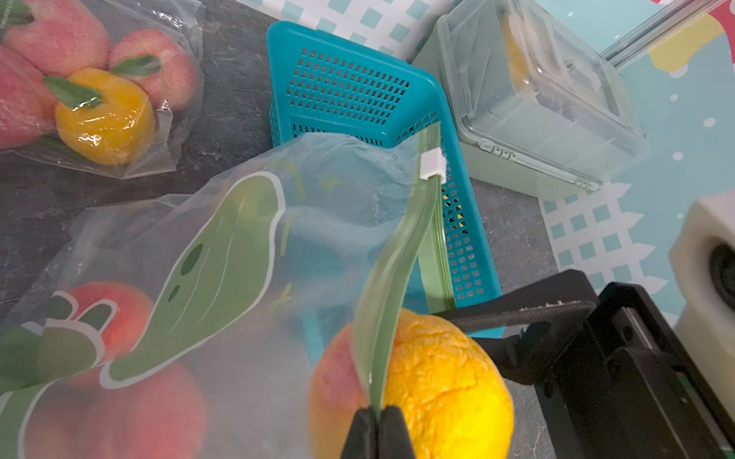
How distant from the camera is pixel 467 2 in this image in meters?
0.55

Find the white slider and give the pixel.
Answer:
[432,166]

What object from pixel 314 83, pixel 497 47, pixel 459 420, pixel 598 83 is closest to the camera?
pixel 459 420

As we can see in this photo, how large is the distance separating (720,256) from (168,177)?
0.41 metres

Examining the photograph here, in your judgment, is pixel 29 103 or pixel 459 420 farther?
pixel 29 103

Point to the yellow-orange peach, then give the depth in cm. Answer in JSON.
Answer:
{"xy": [454, 404], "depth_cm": 11.8}

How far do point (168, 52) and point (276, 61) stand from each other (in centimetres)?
10.0

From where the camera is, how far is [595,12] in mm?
660

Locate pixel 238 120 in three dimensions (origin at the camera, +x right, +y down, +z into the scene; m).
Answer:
(-0.157, -0.125, 0.445)

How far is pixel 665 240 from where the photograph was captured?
648 mm

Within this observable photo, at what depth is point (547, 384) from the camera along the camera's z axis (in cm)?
18.7

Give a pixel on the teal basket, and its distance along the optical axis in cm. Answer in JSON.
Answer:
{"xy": [346, 84], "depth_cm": 47.5}

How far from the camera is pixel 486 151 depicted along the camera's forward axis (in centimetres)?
53.7

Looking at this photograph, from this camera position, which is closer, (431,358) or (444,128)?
(431,358)

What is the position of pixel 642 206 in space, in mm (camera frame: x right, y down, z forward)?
(525, -41, 682)

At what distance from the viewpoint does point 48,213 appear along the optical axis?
31.5cm

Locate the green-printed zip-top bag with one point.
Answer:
(188, 304)

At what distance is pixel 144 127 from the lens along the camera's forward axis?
0.32 meters

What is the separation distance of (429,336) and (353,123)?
1.466 feet

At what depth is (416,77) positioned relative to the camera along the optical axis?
0.50 meters

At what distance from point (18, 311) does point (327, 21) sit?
53.8 centimetres
